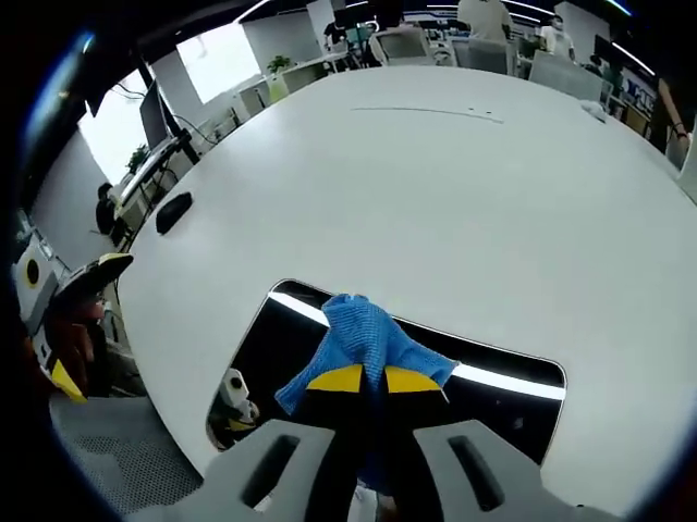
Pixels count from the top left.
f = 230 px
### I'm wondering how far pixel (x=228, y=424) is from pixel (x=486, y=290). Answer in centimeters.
Straight line: 21.7 centimeters.

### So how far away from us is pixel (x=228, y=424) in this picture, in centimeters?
About 12.1 centimeters from the camera.

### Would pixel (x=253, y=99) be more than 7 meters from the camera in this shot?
no

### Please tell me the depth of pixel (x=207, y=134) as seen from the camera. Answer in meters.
I'd say 3.004 meters.

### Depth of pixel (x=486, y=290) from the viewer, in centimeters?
Somewhere near 14.4 centimeters.

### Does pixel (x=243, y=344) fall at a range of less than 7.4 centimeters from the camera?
no

